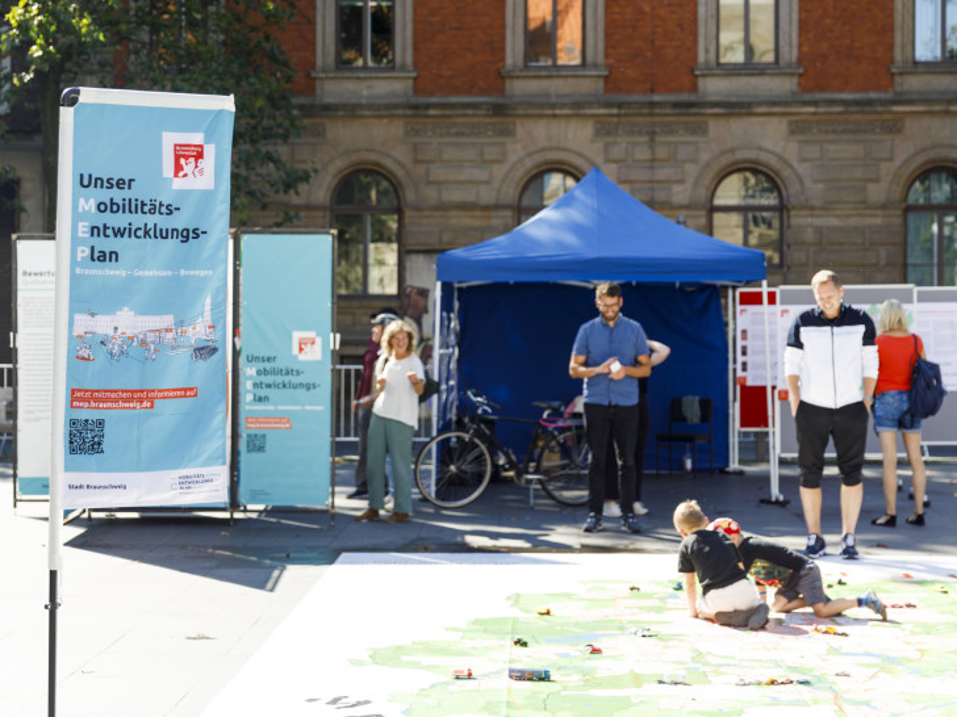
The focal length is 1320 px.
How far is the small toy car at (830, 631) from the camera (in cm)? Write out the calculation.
Edge pixels: (813, 630), (848, 634)
True size ≈ 19.5 cm
Size in pixels = √((848 - 813)² + (634 - 630)²) = 35 px
Distance from the camera = focal length × true size / size in pixels = 1320 × 19.5 / 35 = 735.4 cm
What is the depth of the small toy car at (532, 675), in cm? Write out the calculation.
Edge pixels: (507, 673), (550, 676)
True size ≈ 20.5 cm
Size in pixels = √((550 - 507)² + (676 - 673)²) = 43 px
Distance from the camera = focal length × true size / size in pixels = 1320 × 20.5 / 43 = 629.3 cm
